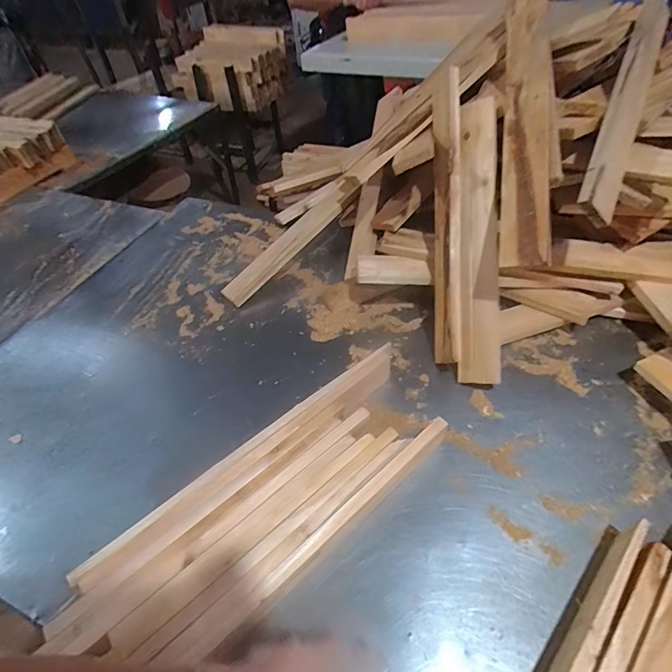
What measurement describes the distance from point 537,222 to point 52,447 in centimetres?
89.6

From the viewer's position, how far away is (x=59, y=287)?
107.8 cm

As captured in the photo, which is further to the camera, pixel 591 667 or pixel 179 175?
pixel 179 175

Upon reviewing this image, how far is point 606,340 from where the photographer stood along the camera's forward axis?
0.810 m

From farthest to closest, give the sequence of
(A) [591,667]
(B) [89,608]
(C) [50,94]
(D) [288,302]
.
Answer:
1. (C) [50,94]
2. (D) [288,302]
3. (B) [89,608]
4. (A) [591,667]

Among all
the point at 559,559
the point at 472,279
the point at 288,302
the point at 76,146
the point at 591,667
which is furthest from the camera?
the point at 76,146

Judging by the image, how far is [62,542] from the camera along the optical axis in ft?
2.030

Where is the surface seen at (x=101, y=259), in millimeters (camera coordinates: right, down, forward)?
(-683, -223, 1189)

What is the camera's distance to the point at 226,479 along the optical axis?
58.9 cm

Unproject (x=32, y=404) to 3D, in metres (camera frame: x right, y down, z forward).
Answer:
(-0.601, 0.136, 0.806)

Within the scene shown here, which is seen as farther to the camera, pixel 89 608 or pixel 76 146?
pixel 76 146

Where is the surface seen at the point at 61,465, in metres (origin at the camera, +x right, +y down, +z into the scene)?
(-0.474, 0.223, 0.703)

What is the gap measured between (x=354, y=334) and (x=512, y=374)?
314mm

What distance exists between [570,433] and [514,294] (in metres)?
0.294

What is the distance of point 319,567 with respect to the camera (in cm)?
56.0

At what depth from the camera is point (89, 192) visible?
1760 millimetres

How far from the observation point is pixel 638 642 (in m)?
0.433

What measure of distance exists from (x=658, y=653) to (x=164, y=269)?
114.9cm

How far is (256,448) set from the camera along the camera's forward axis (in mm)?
616

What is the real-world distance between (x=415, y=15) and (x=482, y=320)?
1.383 m

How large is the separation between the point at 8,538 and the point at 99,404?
0.796 ft

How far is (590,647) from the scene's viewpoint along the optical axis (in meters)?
0.431

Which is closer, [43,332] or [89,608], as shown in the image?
[89,608]
